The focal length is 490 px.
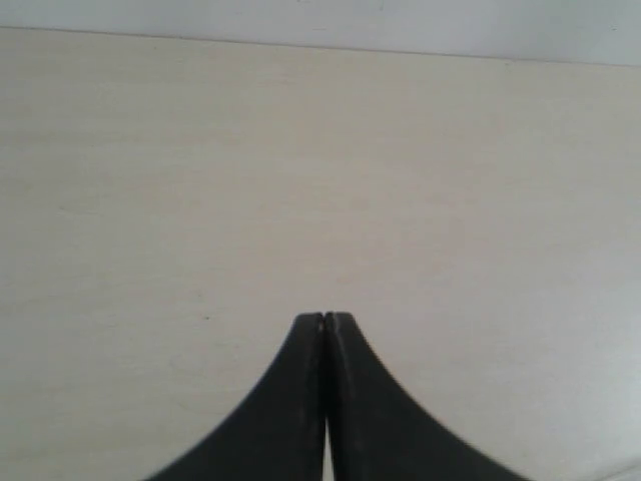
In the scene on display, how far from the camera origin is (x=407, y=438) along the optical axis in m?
0.07

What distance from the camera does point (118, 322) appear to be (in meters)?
0.27

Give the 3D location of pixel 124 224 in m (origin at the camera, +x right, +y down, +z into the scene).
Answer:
(-0.117, 0.004, 0.298)

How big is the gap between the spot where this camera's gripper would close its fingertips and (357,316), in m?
0.19

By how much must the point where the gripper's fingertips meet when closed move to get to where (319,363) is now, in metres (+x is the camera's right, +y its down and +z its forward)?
(-0.001, -0.005, -0.027)

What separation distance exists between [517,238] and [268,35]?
25.3 centimetres

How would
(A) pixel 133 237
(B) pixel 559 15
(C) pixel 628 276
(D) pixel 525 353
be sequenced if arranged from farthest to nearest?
(B) pixel 559 15, (C) pixel 628 276, (D) pixel 525 353, (A) pixel 133 237

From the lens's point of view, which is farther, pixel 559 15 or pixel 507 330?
pixel 559 15

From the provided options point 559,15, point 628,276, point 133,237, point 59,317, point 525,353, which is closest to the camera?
point 59,317

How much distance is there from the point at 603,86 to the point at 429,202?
0.932ft

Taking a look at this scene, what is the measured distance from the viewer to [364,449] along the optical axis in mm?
65

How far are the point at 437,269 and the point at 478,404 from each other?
0.292 ft

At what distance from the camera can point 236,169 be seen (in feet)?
1.12

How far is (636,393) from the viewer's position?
0.33 metres

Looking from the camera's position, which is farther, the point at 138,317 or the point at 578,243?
the point at 578,243

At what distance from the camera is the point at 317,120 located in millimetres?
385

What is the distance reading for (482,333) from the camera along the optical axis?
32.5cm

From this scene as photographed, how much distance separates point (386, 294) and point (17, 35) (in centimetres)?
31.1

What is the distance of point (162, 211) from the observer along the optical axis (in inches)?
12.18

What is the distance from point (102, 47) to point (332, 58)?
0.18m

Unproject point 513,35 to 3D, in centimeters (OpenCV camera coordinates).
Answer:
(18.0, -16.8, 46.0)

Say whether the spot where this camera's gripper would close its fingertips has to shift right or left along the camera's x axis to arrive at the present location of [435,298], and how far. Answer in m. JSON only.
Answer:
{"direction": "right", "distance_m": 0.076}

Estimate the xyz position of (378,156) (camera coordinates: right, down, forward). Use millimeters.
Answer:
(46, -47, 382)

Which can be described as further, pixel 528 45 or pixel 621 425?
pixel 528 45

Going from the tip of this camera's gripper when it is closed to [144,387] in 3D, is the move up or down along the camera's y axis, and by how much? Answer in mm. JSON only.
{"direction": "down", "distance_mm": 55}

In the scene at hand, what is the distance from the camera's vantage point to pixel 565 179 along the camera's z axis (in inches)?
16.74

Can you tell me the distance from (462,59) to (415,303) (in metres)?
0.27
